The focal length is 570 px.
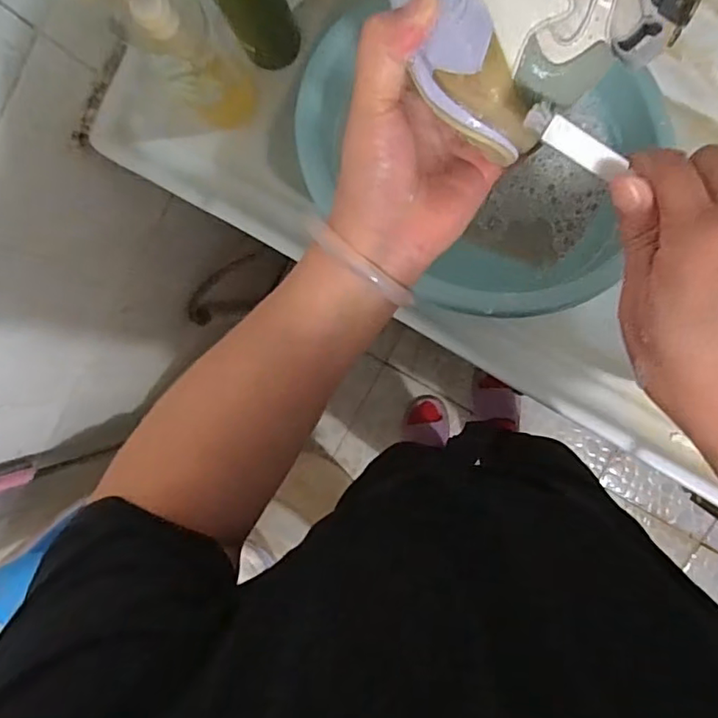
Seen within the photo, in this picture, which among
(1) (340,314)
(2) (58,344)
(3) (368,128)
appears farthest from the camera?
(2) (58,344)

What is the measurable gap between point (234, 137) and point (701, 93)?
19.75 inches

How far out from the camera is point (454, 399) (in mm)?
1380

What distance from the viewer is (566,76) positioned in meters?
0.251

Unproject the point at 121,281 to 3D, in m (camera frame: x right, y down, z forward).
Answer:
(-0.321, -0.104, 0.862)

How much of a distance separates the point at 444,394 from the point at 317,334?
110.1 centimetres

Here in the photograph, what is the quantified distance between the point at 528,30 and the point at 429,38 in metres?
0.042

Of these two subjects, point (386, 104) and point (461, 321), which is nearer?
point (386, 104)

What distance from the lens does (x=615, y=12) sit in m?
0.235

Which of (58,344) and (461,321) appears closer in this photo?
(461,321)

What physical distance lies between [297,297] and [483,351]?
0.362 meters

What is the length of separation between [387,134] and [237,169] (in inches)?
16.81

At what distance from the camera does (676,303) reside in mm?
215

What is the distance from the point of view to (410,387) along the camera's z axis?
1390mm

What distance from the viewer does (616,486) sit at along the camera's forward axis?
4.464 feet

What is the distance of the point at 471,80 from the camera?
25.3cm

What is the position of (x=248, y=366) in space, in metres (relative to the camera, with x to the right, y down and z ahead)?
(-0.056, 0.005, 0.320)

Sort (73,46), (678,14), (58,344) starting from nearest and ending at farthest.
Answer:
(678,14)
(73,46)
(58,344)

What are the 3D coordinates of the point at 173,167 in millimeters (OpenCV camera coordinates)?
(-186, -196, 645)

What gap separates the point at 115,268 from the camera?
83.5cm

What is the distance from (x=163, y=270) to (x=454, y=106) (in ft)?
2.403

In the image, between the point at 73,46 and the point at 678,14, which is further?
the point at 73,46

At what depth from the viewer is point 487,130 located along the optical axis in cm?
26.4
